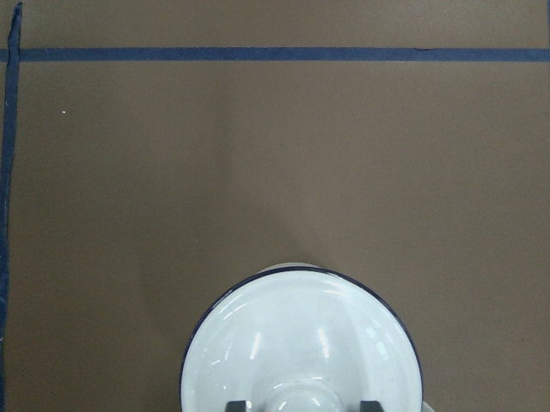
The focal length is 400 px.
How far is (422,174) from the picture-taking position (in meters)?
0.286

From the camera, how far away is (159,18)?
294mm

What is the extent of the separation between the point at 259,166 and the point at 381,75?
11.0cm

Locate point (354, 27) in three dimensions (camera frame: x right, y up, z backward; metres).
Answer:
(0.058, 0.132, -0.291)

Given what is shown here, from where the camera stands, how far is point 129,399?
0.284 metres

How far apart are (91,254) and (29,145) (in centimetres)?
9.3

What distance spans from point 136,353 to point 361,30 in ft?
0.934

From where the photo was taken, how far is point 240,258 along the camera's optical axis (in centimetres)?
28.6

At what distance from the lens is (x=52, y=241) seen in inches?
11.40

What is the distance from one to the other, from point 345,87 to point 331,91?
11 mm

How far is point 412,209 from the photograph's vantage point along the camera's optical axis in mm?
285

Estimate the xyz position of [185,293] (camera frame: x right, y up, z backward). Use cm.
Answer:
(-6.4, -6.1, -28.6)

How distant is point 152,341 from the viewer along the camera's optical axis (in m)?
0.285

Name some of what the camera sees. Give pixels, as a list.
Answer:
- white domed lid (302, 336)

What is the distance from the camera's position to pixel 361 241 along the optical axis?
285 mm
